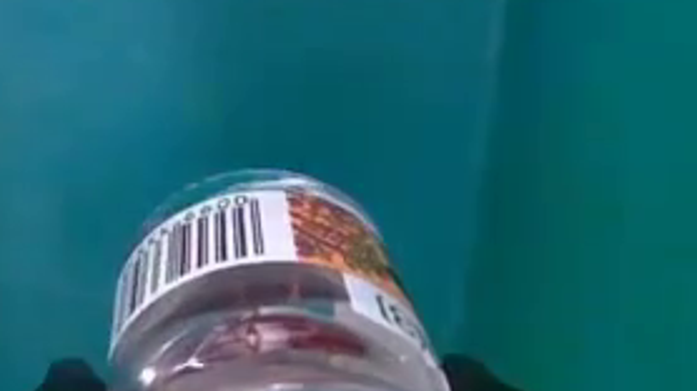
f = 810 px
Figure out the depth difference between the spot at (572, 104) and the closer spot at (658, 13)
[inches] Use a full sentence. -> Along the optical axis, the spot at (572, 104) is offset behind the spot at (658, 13) by 0.8 inches.
the depth at the spot at (342, 244) in inches? Tell me briefly. -> The spot at (342, 244) is at a depth of 4.0 inches.
What depth does the camera see the spot at (437, 209) at in inches? Use a full sentence. -> The distance from the camera to the spot at (437, 209) comes out to 6.4 inches.
Estimate how far from the lens the spot at (607, 264) is. [inches] Use a full sentence. -> Measured from the camera, the spot at (607, 264) is 4.9 inches away.
The spot at (545, 236) — depth in inches? Use a full sentence. -> The image puts the spot at (545, 236) at a depth of 5.7 inches.
